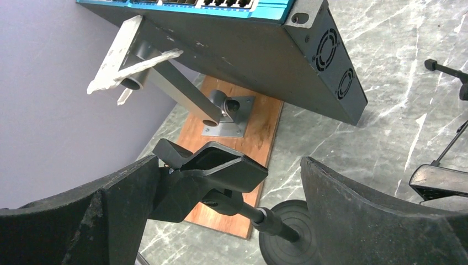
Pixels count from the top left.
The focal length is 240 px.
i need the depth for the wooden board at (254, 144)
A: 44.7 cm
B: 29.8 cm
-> A
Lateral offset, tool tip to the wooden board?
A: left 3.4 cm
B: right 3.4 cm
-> B
